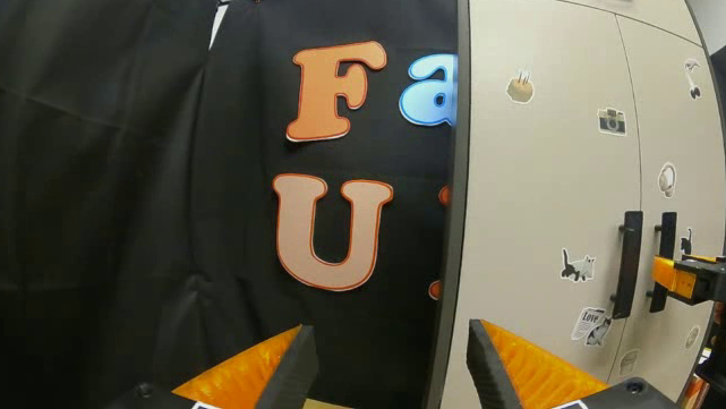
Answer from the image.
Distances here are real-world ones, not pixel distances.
A straight line from point (373, 375) to point (239, 367) would be 101.0 centimetres long.
Relative to the camera, point (290, 315) sits at a depth of 107.5 centimetres.
The distance of point (263, 312) from point (307, 290) is about 20.2 centimetres.
From the lens, point (373, 375) is about 97.5 centimetres away.
